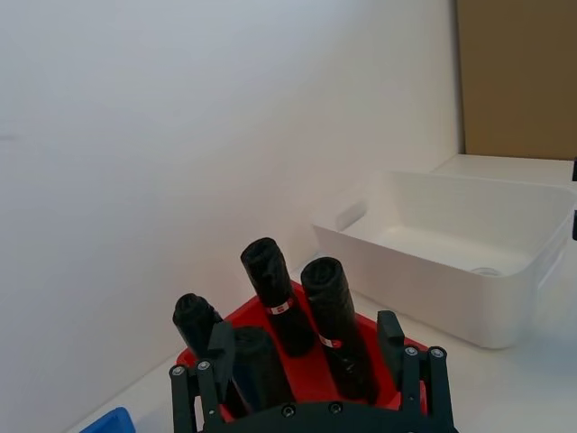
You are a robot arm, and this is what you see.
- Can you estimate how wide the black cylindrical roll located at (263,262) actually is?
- about 37 mm
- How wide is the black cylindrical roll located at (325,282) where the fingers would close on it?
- about 38 mm
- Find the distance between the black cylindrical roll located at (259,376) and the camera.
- about 269 mm
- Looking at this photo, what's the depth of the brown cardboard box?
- about 698 mm
